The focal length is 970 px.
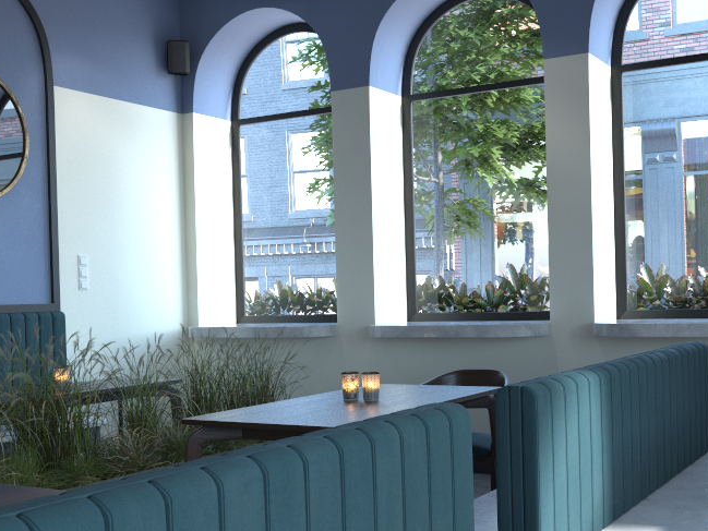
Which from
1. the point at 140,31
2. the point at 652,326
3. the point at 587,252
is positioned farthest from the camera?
the point at 140,31

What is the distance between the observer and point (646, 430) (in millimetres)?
3397

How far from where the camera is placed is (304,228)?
7.74 m

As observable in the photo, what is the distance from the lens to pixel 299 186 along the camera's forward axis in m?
7.77

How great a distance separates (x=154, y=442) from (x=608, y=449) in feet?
6.97

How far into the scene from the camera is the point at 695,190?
20.2 ft

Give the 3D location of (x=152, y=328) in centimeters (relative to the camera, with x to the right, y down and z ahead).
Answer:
(-153, 48, 737)

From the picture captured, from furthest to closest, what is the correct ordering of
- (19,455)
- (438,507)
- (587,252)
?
(587,252) → (19,455) → (438,507)

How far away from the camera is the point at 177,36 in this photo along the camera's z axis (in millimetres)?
7767

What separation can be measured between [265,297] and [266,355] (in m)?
0.76

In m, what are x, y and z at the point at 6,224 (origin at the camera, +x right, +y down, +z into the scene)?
(-2.22, -0.26, 6.29)

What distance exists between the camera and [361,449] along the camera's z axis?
5.74 feet

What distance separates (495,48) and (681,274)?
2070mm

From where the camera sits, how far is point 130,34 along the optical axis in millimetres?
7325

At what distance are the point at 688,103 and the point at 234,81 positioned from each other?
3699mm

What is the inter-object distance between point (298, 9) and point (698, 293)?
3.49 metres

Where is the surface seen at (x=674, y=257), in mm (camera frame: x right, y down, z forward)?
(2082, -50, 6215)

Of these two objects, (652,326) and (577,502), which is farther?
(652,326)

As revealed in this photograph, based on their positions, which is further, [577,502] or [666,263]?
[666,263]

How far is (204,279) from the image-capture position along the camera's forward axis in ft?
25.4

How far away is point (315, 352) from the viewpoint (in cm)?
707

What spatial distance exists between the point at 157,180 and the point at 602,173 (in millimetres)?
3360

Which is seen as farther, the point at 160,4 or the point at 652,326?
the point at 160,4
